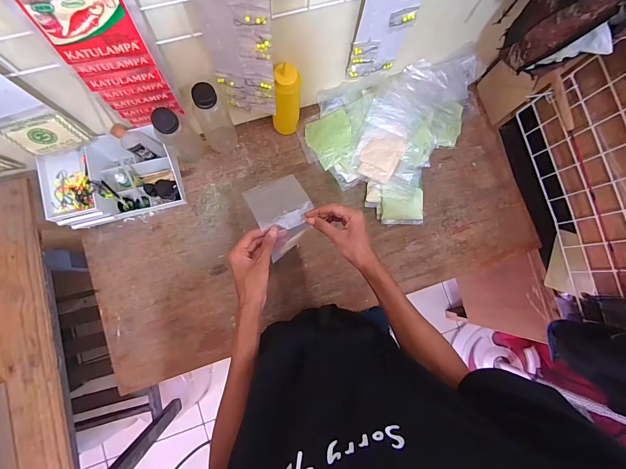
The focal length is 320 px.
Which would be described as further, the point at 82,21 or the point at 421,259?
the point at 421,259

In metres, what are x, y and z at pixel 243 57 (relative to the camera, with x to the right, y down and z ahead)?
(-0.103, -0.260, 0.465)

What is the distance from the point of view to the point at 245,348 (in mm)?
473

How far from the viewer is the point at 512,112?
82.2 centimetres

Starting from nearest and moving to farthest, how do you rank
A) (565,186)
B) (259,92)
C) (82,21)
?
(82,21) → (259,92) → (565,186)

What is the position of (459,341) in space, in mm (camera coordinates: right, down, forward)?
(665, 486, 1443)

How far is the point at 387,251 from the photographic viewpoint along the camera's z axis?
29.23 inches

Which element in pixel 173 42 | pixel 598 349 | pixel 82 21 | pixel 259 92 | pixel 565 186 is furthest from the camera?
pixel 565 186

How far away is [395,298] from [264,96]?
42.1 cm

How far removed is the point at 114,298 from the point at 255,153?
0.438 metres

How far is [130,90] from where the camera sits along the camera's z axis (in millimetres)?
488

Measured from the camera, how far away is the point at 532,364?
4.565 feet

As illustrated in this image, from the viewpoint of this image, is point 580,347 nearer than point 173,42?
No

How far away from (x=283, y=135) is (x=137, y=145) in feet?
1.013

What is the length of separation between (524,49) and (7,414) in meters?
1.096

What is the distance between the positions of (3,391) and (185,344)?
29.6 centimetres

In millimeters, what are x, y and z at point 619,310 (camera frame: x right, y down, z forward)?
(633, 157, 658)

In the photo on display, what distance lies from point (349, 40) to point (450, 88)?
296mm

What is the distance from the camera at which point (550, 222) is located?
810 mm

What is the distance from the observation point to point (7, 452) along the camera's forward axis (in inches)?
20.74

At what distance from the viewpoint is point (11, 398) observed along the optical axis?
55.2cm

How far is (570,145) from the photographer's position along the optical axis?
69.5 centimetres

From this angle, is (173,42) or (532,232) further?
(532,232)
